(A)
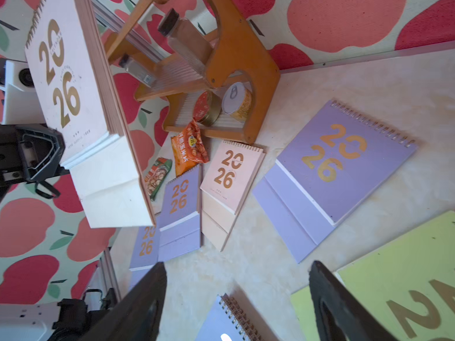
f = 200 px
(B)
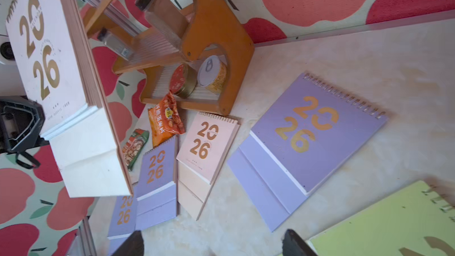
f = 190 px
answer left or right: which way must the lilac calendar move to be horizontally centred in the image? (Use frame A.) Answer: left
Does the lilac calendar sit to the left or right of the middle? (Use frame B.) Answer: right
